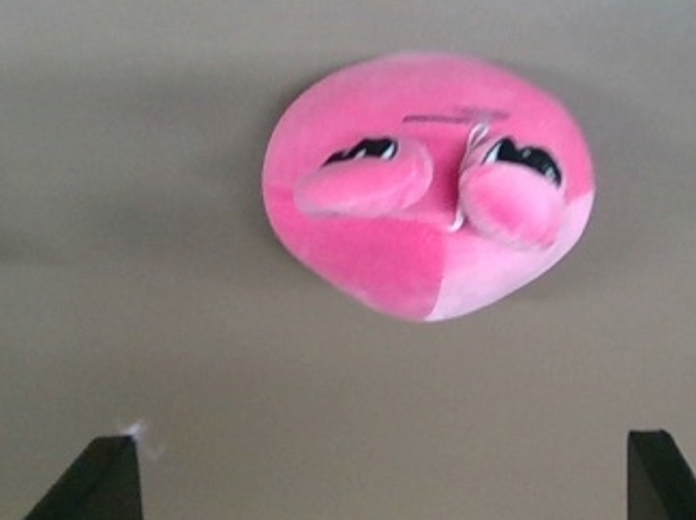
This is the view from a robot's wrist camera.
From the end effector fingertips to the pink toy at 427,176 it is 20.7 cm.
